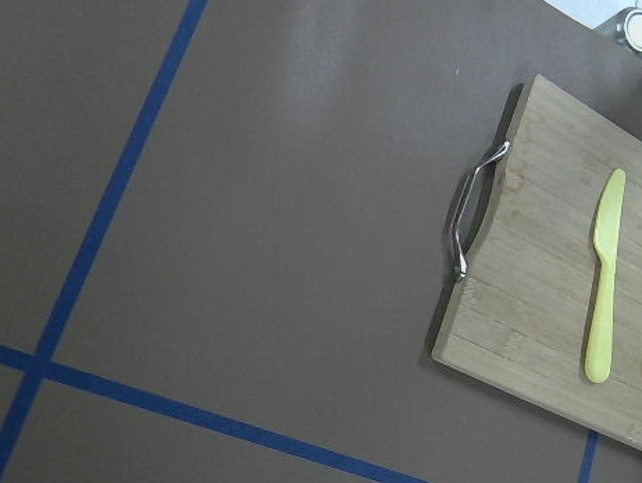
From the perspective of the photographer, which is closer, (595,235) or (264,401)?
(264,401)

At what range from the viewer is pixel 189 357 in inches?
16.16

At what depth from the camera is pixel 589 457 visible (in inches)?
19.45

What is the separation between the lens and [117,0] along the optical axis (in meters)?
0.428

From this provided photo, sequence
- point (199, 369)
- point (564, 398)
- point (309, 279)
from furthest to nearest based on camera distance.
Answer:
point (564, 398), point (309, 279), point (199, 369)

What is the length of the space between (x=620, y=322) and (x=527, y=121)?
17.7 centimetres

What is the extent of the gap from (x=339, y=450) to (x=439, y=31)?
1.051 ft

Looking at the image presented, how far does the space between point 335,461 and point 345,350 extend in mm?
75

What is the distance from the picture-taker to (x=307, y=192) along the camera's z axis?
0.450 m

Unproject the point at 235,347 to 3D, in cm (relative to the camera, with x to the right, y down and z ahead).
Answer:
(-5.5, 6.8, 42.0)

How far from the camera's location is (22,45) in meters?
0.407

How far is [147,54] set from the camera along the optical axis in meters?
0.429

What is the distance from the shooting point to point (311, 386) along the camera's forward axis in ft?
1.418

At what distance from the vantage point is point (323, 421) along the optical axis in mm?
431

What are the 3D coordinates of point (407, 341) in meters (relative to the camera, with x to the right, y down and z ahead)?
(0.062, 0.072, 0.458)

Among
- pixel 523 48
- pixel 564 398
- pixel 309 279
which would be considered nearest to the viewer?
pixel 309 279

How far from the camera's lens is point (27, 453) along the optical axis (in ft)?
1.233

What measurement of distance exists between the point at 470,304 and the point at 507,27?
231 millimetres

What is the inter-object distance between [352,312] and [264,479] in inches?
4.89

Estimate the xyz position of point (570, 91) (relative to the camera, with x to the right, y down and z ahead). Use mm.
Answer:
(208, -126, 534)

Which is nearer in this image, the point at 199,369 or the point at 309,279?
the point at 199,369

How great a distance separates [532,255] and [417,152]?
0.387 feet

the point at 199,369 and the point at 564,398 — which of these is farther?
the point at 564,398
